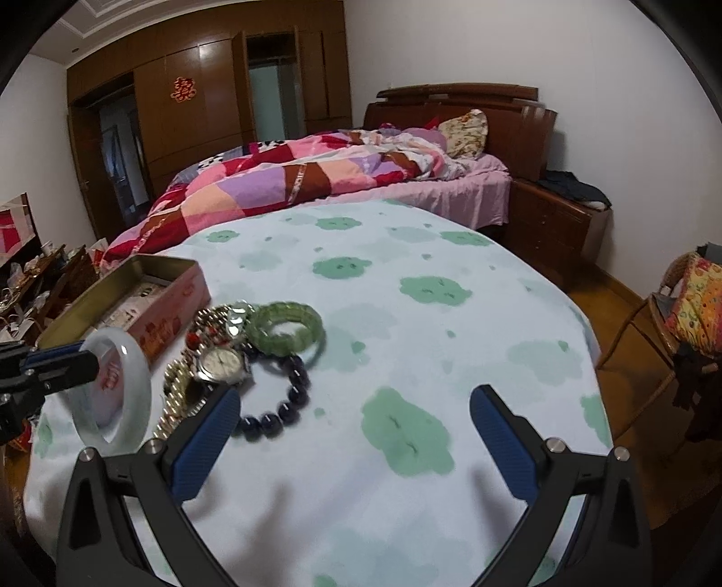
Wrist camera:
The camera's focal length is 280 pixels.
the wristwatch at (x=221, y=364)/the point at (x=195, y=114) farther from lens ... The point at (x=195, y=114)
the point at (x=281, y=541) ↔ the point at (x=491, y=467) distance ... 4.8 inches
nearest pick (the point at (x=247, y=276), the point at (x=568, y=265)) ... The point at (x=247, y=276)
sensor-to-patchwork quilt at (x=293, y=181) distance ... 37.0 inches
